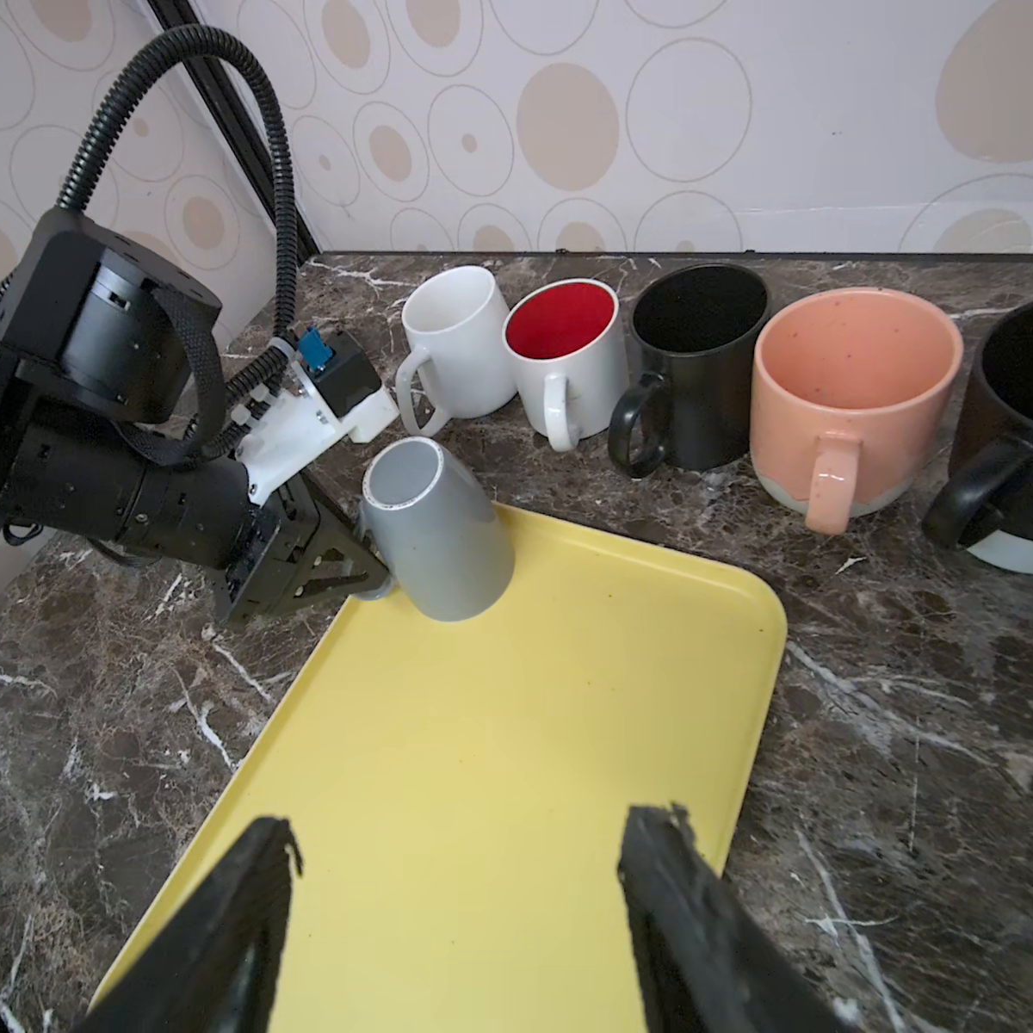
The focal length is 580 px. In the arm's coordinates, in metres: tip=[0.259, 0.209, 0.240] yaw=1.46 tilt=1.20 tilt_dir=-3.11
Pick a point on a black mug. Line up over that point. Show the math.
Black mug: at (702, 310)
Going straight down, the gripper lands at: (625, 967)
Error right in the picture ~ 0.120 m
Error up in the picture ~ 0.319 m
Picture right, in the arm's axes = (cos(yaw), sin(yaw)) = (cos(1.46), sin(1.46)) = (0.111, 0.994)
Picture up, in the arm's axes = (-sin(yaw), cos(yaw)) = (-0.994, 0.111)
Move = error right * picture right + error up * picture up = 0.120 * (0.111, 0.994) + 0.319 * (-0.994, 0.111) = (-0.304, 0.155) m
Goal = tip + move = (0.259, 0.209) + (-0.304, 0.155) = (-0.045, 0.364) m
Length of the move = sqrt((-0.304)**2 + 0.155**2) = 0.341 m
Already lined up (within 0.02 m)? 0.341 >= 0.02, so no
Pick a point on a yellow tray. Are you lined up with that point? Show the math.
Yellow tray: at (454, 758)
Going straight down, the gripper lands at: (625, 967)
Error right in the picture ~ -0.080 m
Error up in the picture ~ 0.095 m
Picture right, in the arm's axes = (cos(yaw), sin(yaw)) = (cos(1.46), sin(1.46)) = (0.111, 0.994)
Picture up, in the arm's axes = (-sin(yaw), cos(yaw)) = (-0.994, 0.111)
Move = error right * picture right + error up * picture up = -0.080 * (0.111, 0.994) + 0.095 * (-0.994, 0.111) = (-0.103, -0.069) m
Goal = tip + move = (0.259, 0.209) + (-0.103, -0.069) = (0.156, 0.140) m
Length of the move = sqrt((-0.103)**2 + (-0.069)**2) = 0.124 m
Lined up (within 0.02 m)? 0.124 >= 0.02, so no
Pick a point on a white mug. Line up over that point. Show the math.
White mug: at (449, 331)
Going straight down, the gripper lands at: (625, 967)
Error right in the picture ~ -0.051 m
Error up in the picture ~ 0.361 m
Picture right, in the arm's axes = (cos(yaw), sin(yaw)) = (cos(1.46), sin(1.46)) = (0.111, 0.994)
Picture up, in the arm's axes = (-sin(yaw), cos(yaw)) = (-0.994, 0.111)
Move = error right * picture right + error up * picture up = -0.051 * (0.111, 0.994) + 0.361 * (-0.994, 0.111) = (-0.364, -0.011) m
Goal = tip + move = (0.259, 0.209) + (-0.364, -0.011) = (-0.105, 0.198) m
Length of the move = sqrt((-0.364)**2 + (-0.011)**2) = 0.364 m
Already lined up (within 0.02 m)? 0.364 >= 0.02, so no
